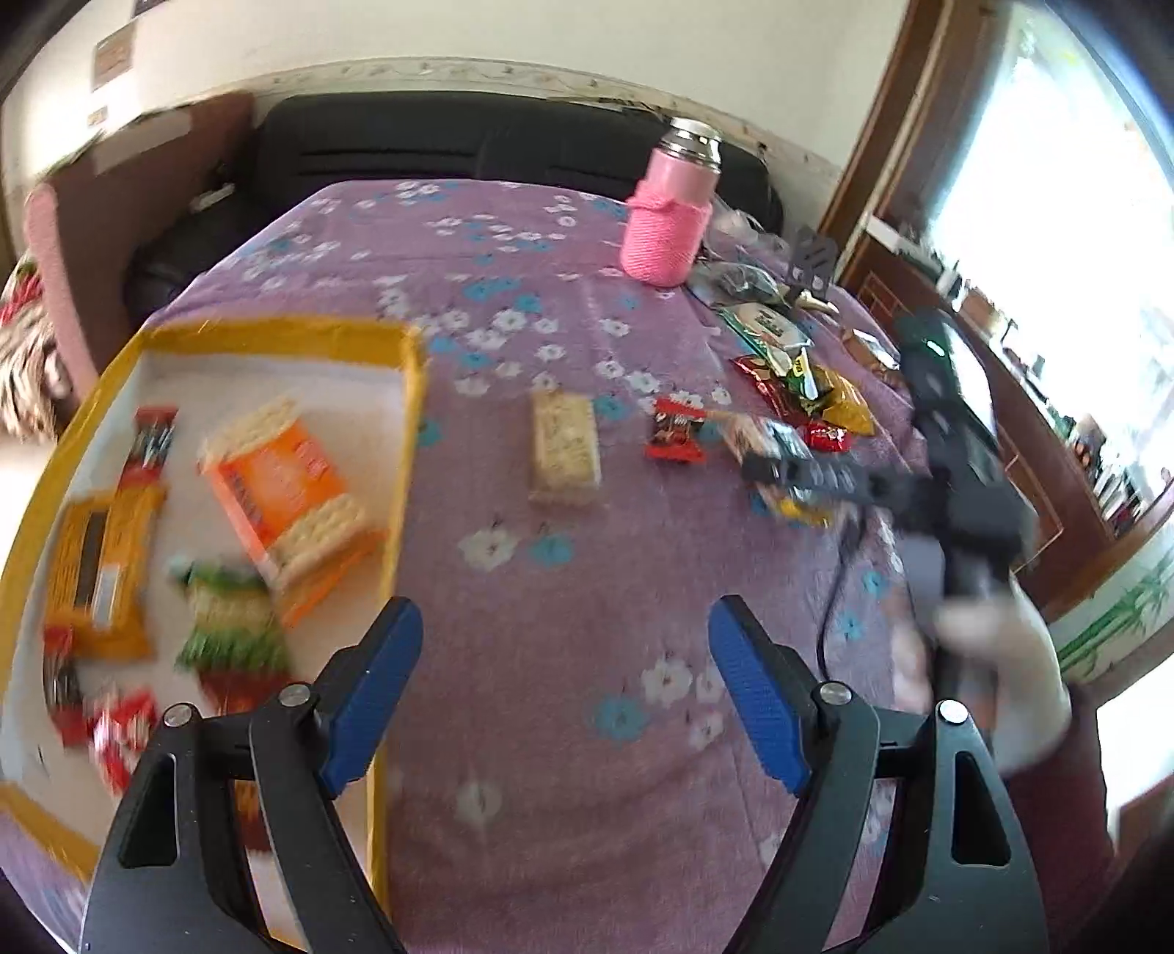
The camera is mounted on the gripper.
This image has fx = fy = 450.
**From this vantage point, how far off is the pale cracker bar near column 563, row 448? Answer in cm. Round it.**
26cm

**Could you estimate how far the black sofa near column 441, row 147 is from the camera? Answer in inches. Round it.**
43in

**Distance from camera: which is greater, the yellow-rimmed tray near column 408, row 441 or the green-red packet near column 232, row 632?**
the yellow-rimmed tray

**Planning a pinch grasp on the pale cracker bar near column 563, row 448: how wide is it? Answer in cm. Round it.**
4cm

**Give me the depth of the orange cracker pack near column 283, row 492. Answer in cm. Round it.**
18cm

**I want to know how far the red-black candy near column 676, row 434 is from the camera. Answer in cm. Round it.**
28cm

